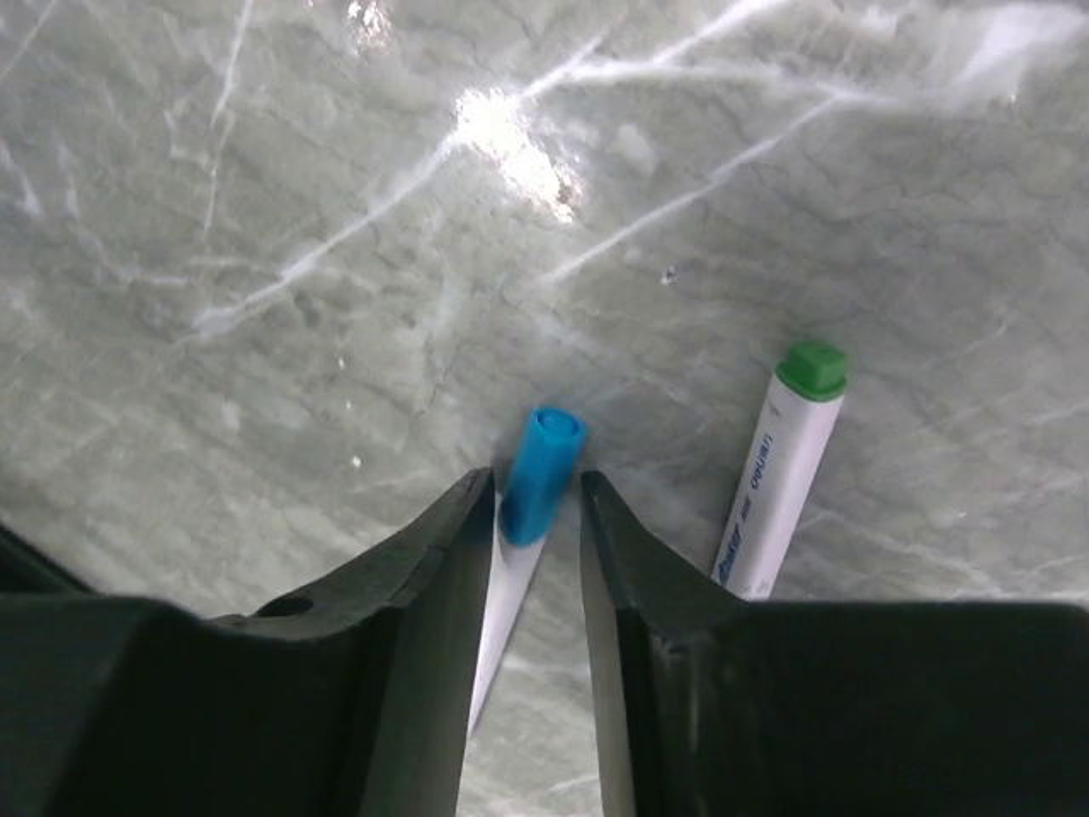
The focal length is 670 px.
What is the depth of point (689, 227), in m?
0.120
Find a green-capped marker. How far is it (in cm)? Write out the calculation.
Location: (781, 458)
Edge pixels: (748, 457), (812, 481)
Span in pixels = √((812 − 748)² + (481 − 457)²) = 68 px
True span ≈ 1.3 cm
Depth = focal length × true span / span in pixels = 670 × 1.3 / 68 = 12.8 cm
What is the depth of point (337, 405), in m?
0.158
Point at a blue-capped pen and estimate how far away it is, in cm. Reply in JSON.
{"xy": [545, 463], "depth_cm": 14.0}
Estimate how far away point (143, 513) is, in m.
0.194
